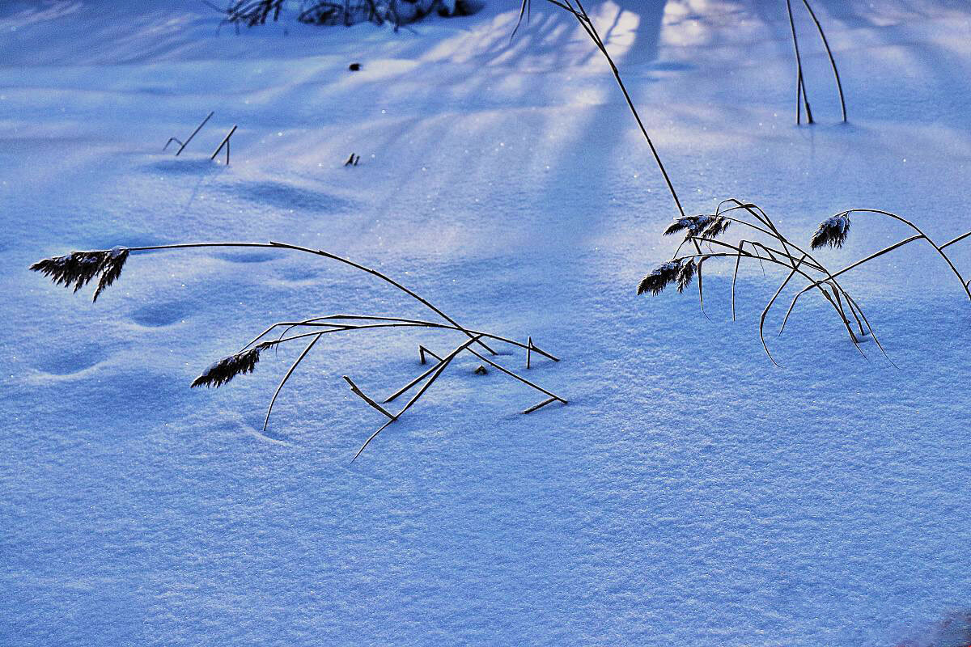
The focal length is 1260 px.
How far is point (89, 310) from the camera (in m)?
2.34
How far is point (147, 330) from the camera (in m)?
2.27
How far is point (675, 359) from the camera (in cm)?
205.0
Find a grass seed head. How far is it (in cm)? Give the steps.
Position in the image: (83, 268)
Opposite edges: (31, 268), (123, 265)
Size in the image = sqrt((123 - 31)^2 + (268 - 265)^2) = 92 px
True size: about 12.0 cm
Depth = focal length * true size / size in the image = 1260 * 12.0 / 92 = 164.3 cm
